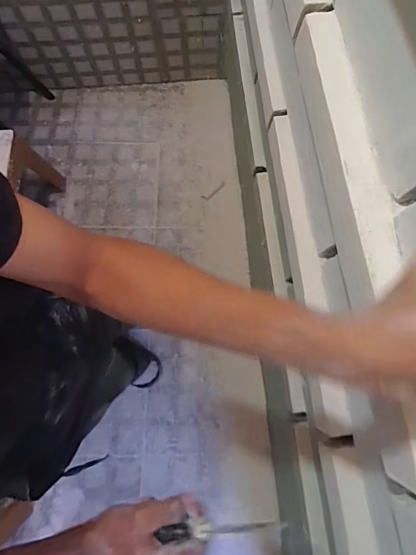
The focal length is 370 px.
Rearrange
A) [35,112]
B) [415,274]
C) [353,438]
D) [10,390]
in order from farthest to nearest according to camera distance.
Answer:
[35,112]
[353,438]
[10,390]
[415,274]

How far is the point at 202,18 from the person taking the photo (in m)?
1.23

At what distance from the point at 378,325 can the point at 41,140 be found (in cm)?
167.5

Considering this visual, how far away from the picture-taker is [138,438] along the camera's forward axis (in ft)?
4.82

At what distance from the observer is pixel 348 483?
64.7 centimetres

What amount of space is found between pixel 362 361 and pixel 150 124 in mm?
1567

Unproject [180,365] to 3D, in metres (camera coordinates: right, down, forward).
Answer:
(-0.102, 0.285, 1.484)

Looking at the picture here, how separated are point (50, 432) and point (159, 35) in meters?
1.41

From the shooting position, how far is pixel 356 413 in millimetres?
656

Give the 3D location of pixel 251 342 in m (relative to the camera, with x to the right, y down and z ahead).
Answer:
(0.032, 0.040, 0.292)

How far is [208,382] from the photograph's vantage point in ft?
4.77

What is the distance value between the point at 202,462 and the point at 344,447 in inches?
35.06

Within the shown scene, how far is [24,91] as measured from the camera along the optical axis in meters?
1.55

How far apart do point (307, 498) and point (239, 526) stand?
0.56m

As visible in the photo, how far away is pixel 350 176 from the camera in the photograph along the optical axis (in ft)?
1.41

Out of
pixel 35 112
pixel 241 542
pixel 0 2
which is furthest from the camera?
pixel 35 112

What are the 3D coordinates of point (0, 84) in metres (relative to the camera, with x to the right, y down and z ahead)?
(-0.947, -0.881, 1.513)

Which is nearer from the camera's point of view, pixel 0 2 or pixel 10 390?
pixel 10 390

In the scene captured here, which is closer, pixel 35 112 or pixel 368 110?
pixel 368 110

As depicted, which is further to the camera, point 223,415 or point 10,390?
point 223,415

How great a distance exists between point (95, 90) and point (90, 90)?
2.3 centimetres

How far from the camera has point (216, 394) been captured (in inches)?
56.68

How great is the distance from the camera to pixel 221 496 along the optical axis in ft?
4.70
